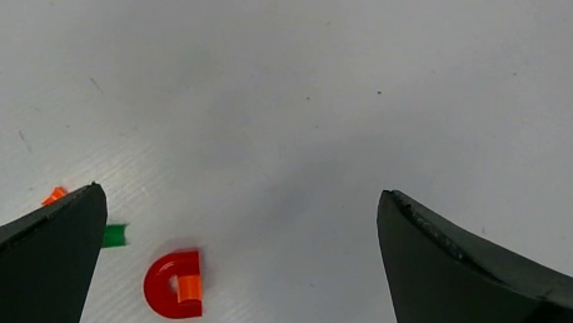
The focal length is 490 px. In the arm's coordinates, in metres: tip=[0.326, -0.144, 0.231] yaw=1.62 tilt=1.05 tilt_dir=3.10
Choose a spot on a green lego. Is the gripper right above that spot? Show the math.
Green lego: at (116, 235)
Spot straight below the gripper: (210, 207)
Error right in the picture ≈ -0.066 m
Error up in the picture ≈ -0.021 m
Picture right, in the arm's axes = (cos(yaw), sin(yaw)) = (cos(1.62), sin(1.62)) = (-0.049, 0.999)
Picture up, in the arm's axes = (-sin(yaw), cos(yaw)) = (-0.999, -0.049)
Move = error right × picture right + error up × picture up = -0.066 × (-0.049, 0.999) + (-0.021) × (-0.999, -0.049) = (0.024, -0.065) m
Target = tip + move = (0.326, -0.144) + (0.024, -0.065) = (0.350, -0.209) m
Length of the move = √(0.024² + (-0.065)²) = 0.069 m
Lined up (within 0.02 m)? 0.069 ≥ 0.02, so no
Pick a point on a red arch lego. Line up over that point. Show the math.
Red arch lego: at (175, 286)
Spot straight below the gripper: (210, 207)
Error right in the picture ≈ -0.024 m
Error up in the picture ≈ -0.055 m
Picture right, in the arm's axes = (cos(yaw), sin(yaw)) = (cos(1.62), sin(1.62)) = (-0.049, 0.999)
Picture up, in the arm's axes = (-sin(yaw), cos(yaw)) = (-0.999, -0.049)
Move = error right × picture right + error up × picture up = -0.024 × (-0.049, 0.999) + (-0.055) × (-0.999, -0.049) = (0.056, -0.021) m
Target = tip + move = (0.326, -0.144) + (0.056, -0.021) = (0.382, -0.165) m
Length of the move = √(0.056² + (-0.021)²) = 0.060 m
Lined up before the move (within 0.02 m)? 0.060 ≥ 0.02, so no
